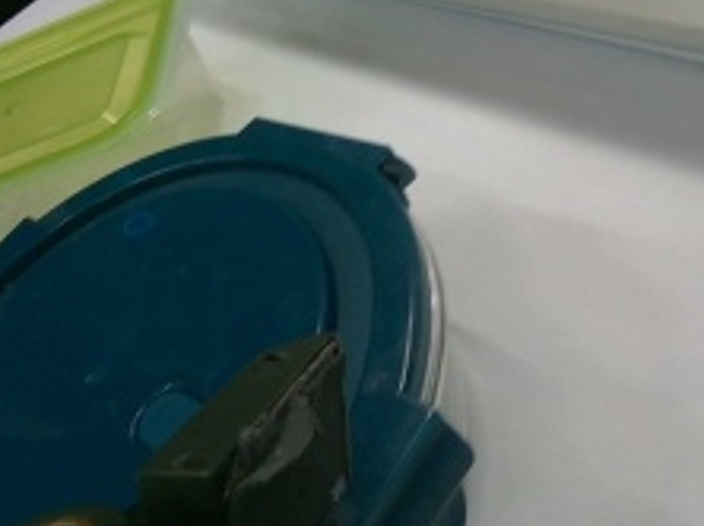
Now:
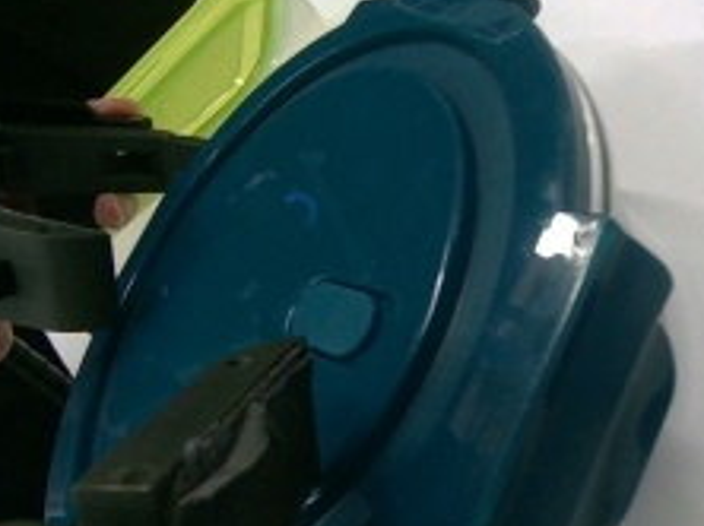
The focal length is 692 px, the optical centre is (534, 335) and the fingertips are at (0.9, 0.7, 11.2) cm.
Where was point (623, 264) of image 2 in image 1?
[436, 448]
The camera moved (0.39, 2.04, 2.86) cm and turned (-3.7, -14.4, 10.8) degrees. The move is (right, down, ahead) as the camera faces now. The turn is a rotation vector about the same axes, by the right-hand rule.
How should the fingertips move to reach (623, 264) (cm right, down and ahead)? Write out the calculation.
In image 1: (436, 448)
Lens distortion: small
Without the rotation = (436, 448) rotated by (3.7, 14.4, -10.8) degrees = (629, 402)
Disparity in y = 402 - 264 = 138 px
Pixels from centre = 402 - 335 = 67 px
Depth = (focal length * move down - pixels from centre * move ahead) / disparity = (692 * 2.04 - 67 * 2.86) / 138 = (1411.68 - 191.62) / 138 = 1220.06 / 138 = 8.8 cm
Right of the camera = (x - centre x) * depth / focal length = (623 - 534) * 8.8 / 692 = 1.1 cm
Down from the camera = (y - centre y) * depth / focal length = (264 - 335) * 8.8 / 692 = -0.9 cm
Offset = (right, down, depth) - fingertips = (1.1, -0.9, 8.8) - (0.9, 0.7, 11.2) = (0.2, -1.6, -2.4) cm
Is that point where the fingertips would close? no
